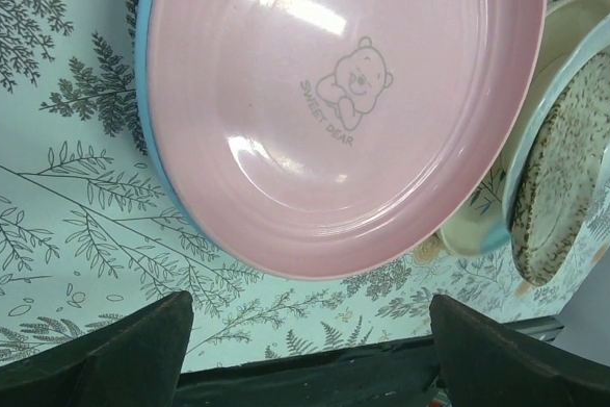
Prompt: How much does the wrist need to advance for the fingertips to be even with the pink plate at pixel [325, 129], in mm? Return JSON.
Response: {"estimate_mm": 95}

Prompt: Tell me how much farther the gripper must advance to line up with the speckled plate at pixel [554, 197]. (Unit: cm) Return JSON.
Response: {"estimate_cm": 16}

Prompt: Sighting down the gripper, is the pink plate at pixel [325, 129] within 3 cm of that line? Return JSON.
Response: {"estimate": true}

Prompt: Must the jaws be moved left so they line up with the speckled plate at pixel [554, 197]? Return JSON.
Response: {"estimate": false}

